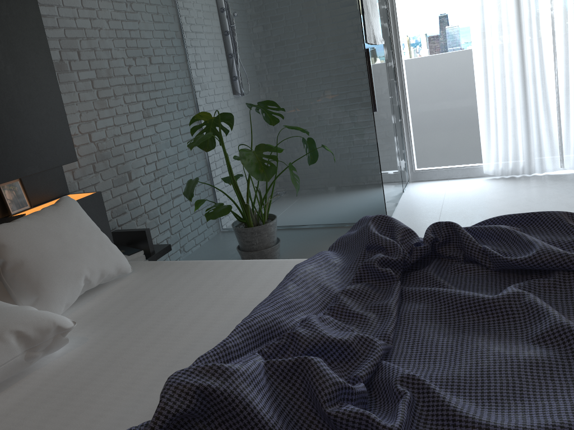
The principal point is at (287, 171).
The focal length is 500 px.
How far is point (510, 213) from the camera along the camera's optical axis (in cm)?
344

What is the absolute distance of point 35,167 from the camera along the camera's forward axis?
2287mm

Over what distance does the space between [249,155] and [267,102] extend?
565 millimetres

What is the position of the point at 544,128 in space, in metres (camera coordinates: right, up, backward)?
(2.15, 0.35, -4.13)

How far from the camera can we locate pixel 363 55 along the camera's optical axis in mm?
3398

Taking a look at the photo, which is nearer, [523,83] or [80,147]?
[80,147]

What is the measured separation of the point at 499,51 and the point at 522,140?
2.58 ft

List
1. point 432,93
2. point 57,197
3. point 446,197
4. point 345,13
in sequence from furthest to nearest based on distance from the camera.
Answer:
point 432,93, point 446,197, point 345,13, point 57,197

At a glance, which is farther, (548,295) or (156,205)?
(156,205)

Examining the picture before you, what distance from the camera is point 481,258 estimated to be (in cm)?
145

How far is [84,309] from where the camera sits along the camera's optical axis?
1.92 meters

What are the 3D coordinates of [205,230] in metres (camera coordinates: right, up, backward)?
(-0.65, -0.48, -3.93)

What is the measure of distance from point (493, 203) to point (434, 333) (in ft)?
9.01

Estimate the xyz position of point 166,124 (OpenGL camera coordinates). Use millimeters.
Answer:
(-868, 339, -3576)

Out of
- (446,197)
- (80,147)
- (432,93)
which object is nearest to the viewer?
(80,147)

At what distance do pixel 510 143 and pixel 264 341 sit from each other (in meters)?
3.74

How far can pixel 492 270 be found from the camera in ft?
4.69

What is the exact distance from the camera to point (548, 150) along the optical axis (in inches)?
163

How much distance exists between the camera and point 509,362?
1.03 meters

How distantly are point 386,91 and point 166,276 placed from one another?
101 inches

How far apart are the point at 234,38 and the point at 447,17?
1.92m

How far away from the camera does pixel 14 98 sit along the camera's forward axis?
2217mm

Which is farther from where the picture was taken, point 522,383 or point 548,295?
point 548,295
